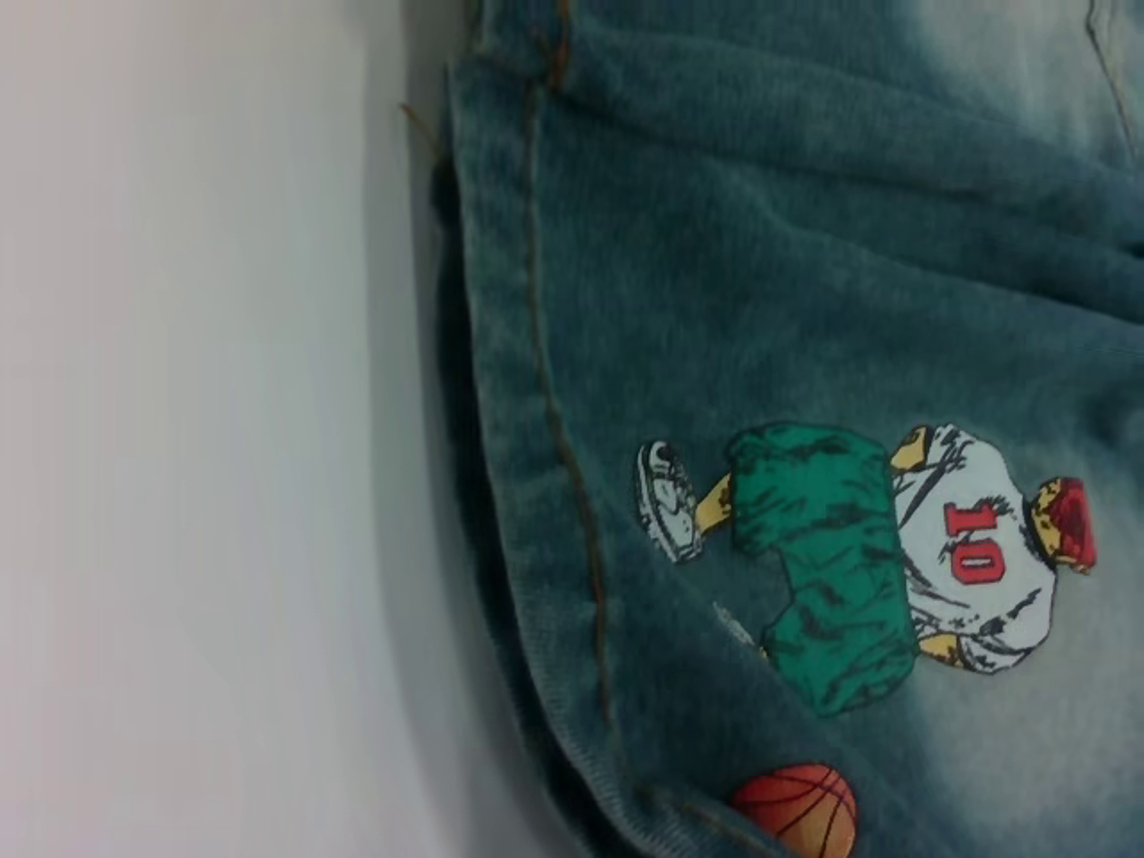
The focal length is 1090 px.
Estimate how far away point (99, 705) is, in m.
0.142
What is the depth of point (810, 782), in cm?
20.8
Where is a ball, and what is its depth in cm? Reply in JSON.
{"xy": [796, 810], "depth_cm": 20.3}
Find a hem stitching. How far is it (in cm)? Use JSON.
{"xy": [563, 449], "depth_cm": 18.9}
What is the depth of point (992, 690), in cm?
26.0
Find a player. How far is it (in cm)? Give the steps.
Pixel: (894, 556)
Opposite edges: (851, 432), (890, 689)
Size in the image = √((890 − 851)² + (689 − 432)²) = 260 px
Real size ≈ 5.6 cm
Distance = focal length × real size / size in the image = 1090 × 5.6 / 260 = 23.5 cm
